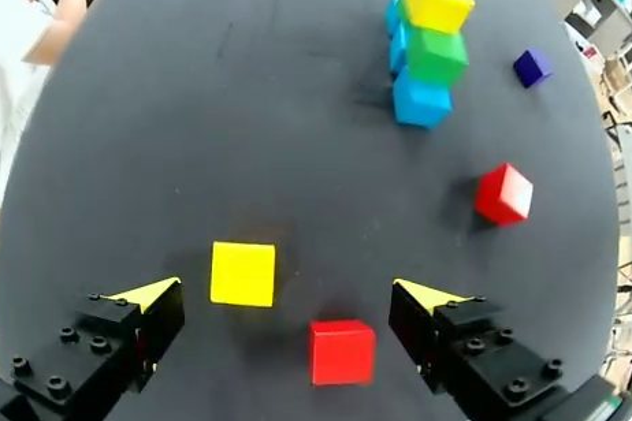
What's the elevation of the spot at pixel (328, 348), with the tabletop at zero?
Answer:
1.1 in
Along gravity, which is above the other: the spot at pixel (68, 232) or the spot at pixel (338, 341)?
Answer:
the spot at pixel (338, 341)
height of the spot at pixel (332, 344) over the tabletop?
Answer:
1.1 in
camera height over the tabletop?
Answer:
6.7 in
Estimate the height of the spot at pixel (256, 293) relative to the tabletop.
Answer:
1.2 in
